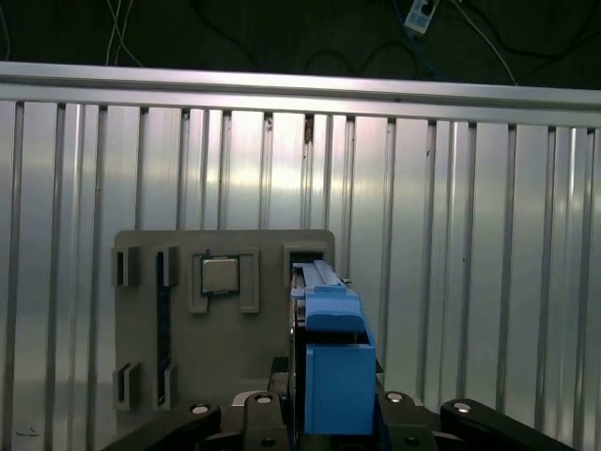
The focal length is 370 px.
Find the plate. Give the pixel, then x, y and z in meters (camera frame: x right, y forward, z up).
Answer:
[142,318], at (-0.146, 0.348, -0.084)

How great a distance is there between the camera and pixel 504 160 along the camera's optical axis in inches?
14.37

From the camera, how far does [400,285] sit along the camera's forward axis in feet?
1.189

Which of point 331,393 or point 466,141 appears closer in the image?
point 331,393

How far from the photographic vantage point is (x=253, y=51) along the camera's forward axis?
1.192m

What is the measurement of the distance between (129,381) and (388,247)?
26.8 cm

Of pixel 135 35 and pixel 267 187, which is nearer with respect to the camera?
pixel 267 187

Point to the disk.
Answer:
[330,356]

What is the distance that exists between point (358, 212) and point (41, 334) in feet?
1.076

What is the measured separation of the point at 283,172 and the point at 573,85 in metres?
1.337

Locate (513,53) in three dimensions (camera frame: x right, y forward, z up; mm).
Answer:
(710, 1217, 584)

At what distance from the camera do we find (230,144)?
1.191 feet

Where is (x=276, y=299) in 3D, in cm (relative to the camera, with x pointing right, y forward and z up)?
(-2.0, 35.1, -6.5)

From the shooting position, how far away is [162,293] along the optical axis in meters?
0.338

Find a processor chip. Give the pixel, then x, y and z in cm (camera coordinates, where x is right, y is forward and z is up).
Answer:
(221, 274), at (-7.1, 34.2, -4.1)

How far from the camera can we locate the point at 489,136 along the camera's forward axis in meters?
0.365

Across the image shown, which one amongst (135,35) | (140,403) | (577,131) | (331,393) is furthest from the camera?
(135,35)

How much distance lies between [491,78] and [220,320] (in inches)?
49.72

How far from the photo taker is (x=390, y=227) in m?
0.365

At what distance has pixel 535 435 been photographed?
0.096 meters
